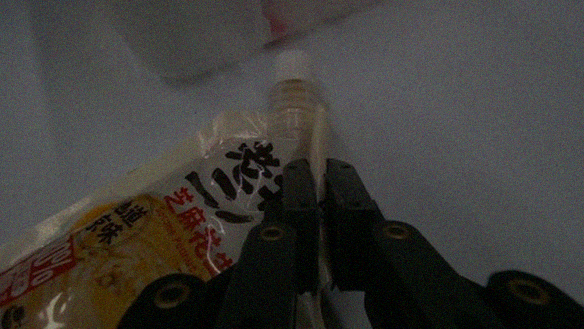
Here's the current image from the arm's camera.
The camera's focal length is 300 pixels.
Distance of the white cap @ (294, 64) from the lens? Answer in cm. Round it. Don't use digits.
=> eleven centimetres
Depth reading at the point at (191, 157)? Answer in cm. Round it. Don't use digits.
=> twelve centimetres
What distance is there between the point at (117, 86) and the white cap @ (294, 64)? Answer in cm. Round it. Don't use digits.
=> ten centimetres
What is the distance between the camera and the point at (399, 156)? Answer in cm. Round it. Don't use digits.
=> twelve centimetres
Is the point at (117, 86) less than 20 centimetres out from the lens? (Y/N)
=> Y
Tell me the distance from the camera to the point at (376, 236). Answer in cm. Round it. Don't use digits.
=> seven centimetres
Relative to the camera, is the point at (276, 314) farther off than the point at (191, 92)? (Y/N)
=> N
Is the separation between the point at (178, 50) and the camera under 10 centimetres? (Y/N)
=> N
